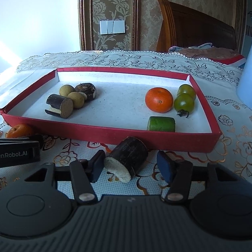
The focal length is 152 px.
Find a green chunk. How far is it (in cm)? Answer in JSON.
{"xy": [162, 124], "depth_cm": 16.8}
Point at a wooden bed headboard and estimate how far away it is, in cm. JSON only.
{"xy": [196, 29], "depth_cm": 118.5}
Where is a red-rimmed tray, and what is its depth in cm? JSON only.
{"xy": [115, 133], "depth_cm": 16.4}
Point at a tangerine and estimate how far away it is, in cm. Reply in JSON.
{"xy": [159, 100], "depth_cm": 22.3}
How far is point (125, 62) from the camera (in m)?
0.46
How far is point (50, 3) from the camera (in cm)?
58.3
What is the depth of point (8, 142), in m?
0.11
